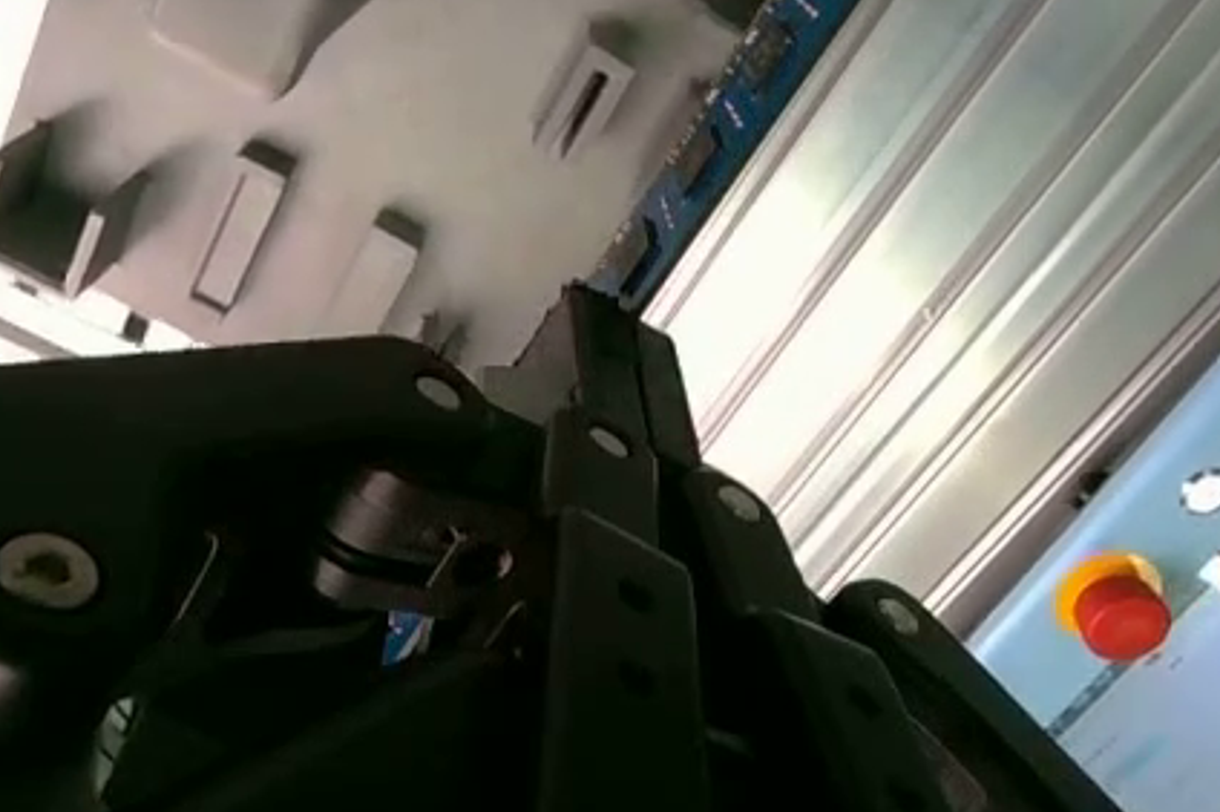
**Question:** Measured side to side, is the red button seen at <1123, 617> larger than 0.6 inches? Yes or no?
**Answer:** Yes.

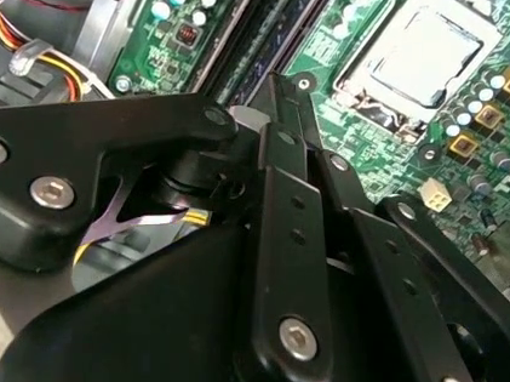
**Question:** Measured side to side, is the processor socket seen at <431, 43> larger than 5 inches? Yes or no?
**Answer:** No.

